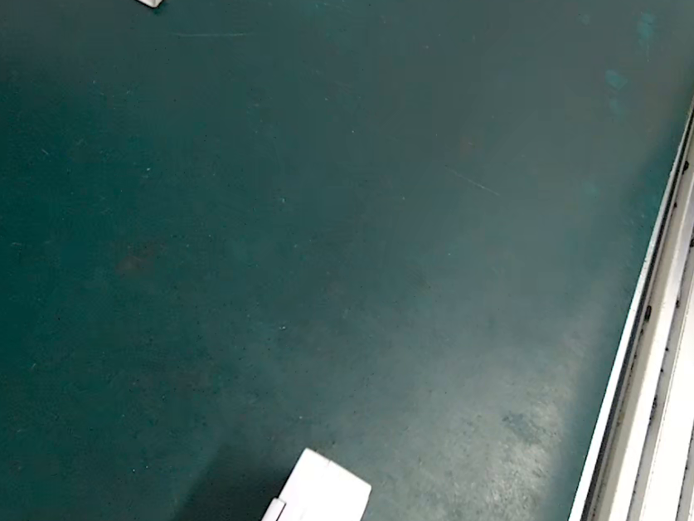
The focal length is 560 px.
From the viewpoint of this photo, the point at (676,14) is 18.9in away.
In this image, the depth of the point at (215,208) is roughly 12.2in.
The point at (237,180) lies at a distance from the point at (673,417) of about 11.4in.
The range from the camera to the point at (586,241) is 14.0in.
